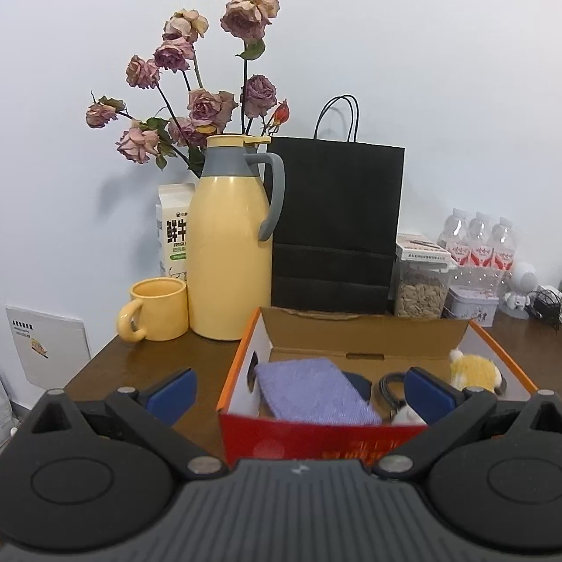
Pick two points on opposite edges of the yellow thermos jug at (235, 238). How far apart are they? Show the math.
Real span ≈ 12.6 cm
Edge pixels: (186, 232), (268, 242)
Apparent span = √((268 - 186)² + (242 - 232)²) = 83 px
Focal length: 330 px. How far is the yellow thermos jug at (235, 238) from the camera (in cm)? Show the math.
Distance = focal length × real span / apparent span = 330 × 12.6 / 83 = 50.1 cm
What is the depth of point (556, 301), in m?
0.635
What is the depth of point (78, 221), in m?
0.727
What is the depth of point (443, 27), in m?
0.520
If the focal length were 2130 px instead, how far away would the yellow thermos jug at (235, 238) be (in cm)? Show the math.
Distance = focal length × real span / apparent span = 2130 × 12.6 / 83 = 323.3 cm
